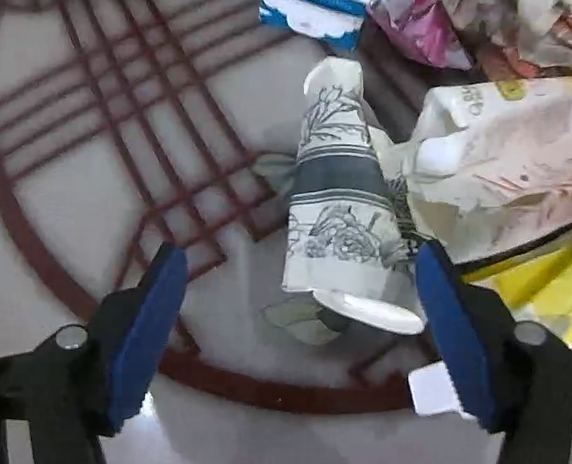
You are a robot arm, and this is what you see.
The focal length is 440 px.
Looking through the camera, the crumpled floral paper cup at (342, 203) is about 0.132 m away.
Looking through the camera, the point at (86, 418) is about 0.066 m away.
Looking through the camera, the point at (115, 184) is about 0.178 m away.
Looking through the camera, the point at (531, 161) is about 0.132 m away.
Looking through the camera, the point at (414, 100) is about 0.200 m away.
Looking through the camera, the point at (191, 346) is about 0.166 m away.
